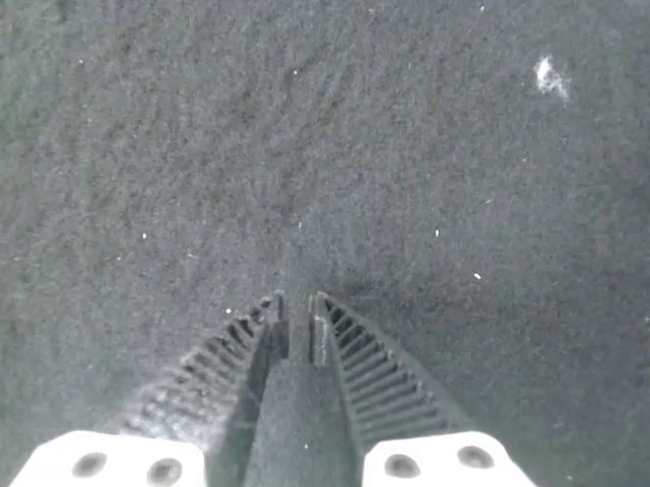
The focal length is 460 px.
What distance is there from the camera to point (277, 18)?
0.14m

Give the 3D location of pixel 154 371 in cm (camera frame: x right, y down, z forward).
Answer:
(-5.0, 4.1, 14.1)

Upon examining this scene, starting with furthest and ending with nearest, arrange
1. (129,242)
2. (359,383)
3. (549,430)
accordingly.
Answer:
(129,242)
(549,430)
(359,383)

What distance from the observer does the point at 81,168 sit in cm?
14.8

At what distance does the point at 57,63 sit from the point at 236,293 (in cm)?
9.6

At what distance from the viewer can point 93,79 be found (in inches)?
5.88

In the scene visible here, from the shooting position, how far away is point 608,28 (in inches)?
5.16

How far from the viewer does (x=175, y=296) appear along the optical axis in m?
0.14

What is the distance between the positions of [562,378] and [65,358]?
0.485ft

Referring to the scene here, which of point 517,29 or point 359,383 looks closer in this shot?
point 359,383

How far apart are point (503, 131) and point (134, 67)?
115 millimetres

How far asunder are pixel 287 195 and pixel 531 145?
0.07 m

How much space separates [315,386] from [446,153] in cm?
7.7

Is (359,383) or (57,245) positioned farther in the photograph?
(57,245)

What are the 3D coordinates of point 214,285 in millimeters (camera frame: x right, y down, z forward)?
(-32, 15, 141)

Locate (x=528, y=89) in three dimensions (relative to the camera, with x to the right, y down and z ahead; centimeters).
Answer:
(6.0, -4.2, 13.3)

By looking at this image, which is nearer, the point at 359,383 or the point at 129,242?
the point at 359,383

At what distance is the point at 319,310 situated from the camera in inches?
4.80

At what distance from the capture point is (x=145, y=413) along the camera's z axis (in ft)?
0.28

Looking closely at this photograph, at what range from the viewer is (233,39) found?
5.69 inches

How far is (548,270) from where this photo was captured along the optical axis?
0.13 metres

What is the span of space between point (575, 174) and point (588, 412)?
0.07 m

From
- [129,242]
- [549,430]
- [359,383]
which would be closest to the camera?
[359,383]
